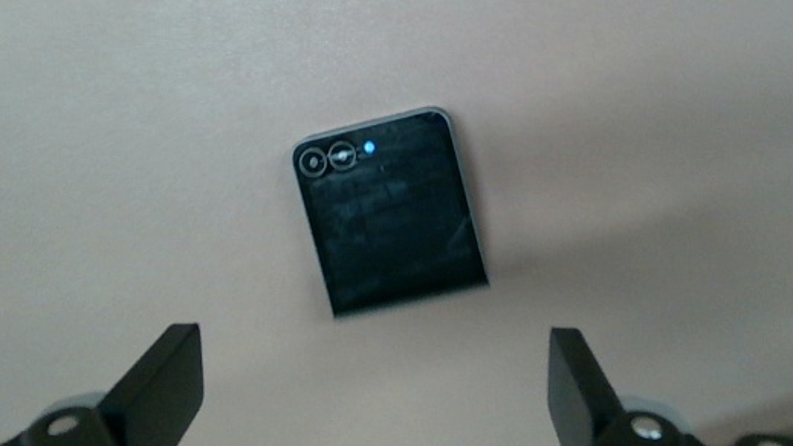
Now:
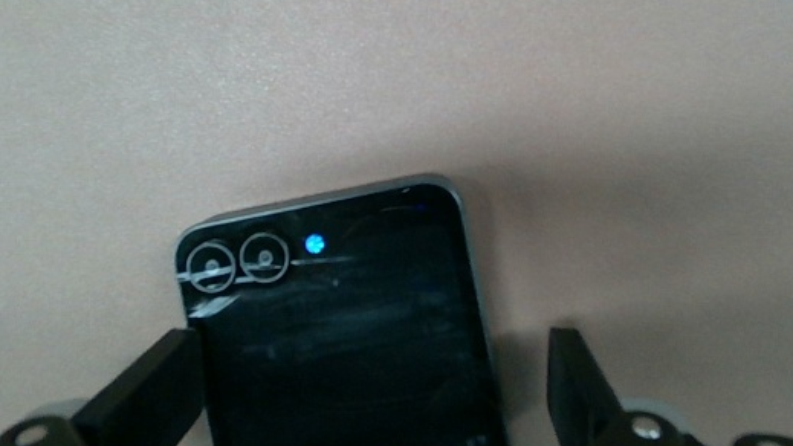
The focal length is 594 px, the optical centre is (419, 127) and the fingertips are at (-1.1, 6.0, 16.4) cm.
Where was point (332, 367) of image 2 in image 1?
[384, 220]
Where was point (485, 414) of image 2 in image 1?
[468, 240]
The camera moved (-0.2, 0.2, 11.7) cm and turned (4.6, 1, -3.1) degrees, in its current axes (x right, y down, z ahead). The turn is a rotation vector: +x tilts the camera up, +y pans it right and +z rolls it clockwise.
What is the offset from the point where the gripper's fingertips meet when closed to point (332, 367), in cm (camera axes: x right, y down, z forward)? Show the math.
Same point in image 1: (384, 220)
Lens distortion: small
With the camera's turn undone = (384, 220) rotated by (-4.6, -1, 3.1) degrees = (367, 267)
Shift in y = 267 − 367 = -100 px
Pixels from centre = 267 − 127 = 140 px
Depth = (focal length × move down − pixels from centre × move ahead) / shift = (594 × 0.2 − 140 × 11.7) / (-100) = (118.8 − 1638) / (-100) = -1519.2 / (-100) = 15.2 cm
Right of the camera = (x − centre x) × depth / focal length = (332 − 419) × 15.2 / 594 = -2.2 cm
Down from the camera = (y − centre y) × depth / focal length = (367 − 127) × 15.2 / 594 = 6.1 cm
Offset = (right, down, depth) − fingertips = (-2.2, 6.1, 15.2) − (-1.1, 6.0, 16.4) = (-1.1, 0.1, -1.2) cm
If I closed now, would that point be between the fingertips? yes
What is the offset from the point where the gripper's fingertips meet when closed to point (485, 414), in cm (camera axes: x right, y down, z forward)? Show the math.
Same point in image 1: (468, 240)
Lens distortion: small
With the camera's turn undone = (468, 240) rotated by (-4.6, -1, 3.1) degrees = (451, 292)
Shift in y = 292 − 414 = -122 px
Pixels from centre = 292 − 127 = 165 px
Depth = (focal length × move down − pixels from centre × move ahead) / shift = (594 × 0.2 − 165 × 11.7) / (-122) = (118.8 − 1930.5) / (-122) = -1811.7 / (-122) = 14.8 cm
Right of the camera = (x − centre x) × depth / focal length = (485 − 419) × 14.8 / 594 = 1.6 cm
Down from the camera = (y − centre y) × depth / focal length = (414 − 127) × 14.8 / 594 = 7.2 cm
Offset = (right, down, depth) − fingertips = (1.6, 7.2, 14.8) − (-1.1, 6.0, 16.4) = (2.7, 1.2, -1.6) cm
If I closed now, would that point be between the fingertips? maybe
